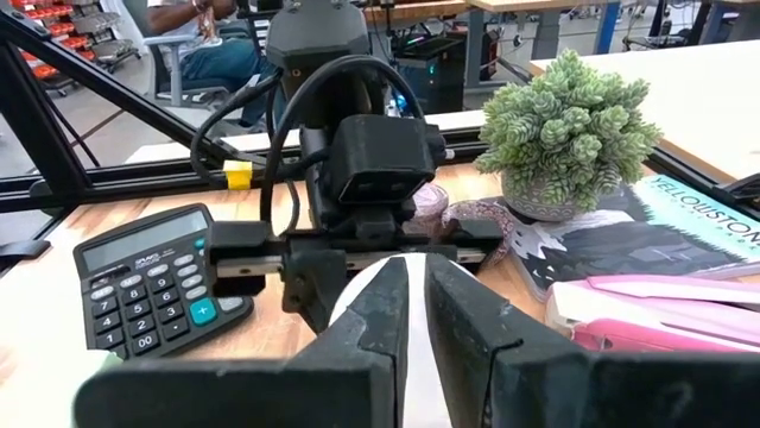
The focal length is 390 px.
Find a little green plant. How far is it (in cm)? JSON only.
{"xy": [565, 132], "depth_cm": 29.2}
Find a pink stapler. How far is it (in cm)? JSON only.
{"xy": [624, 313], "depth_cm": 25.1}
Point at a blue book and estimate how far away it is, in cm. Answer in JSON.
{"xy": [658, 231], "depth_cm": 35.4}
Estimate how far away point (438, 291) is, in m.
0.09
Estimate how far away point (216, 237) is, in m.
0.20
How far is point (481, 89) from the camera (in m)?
3.28
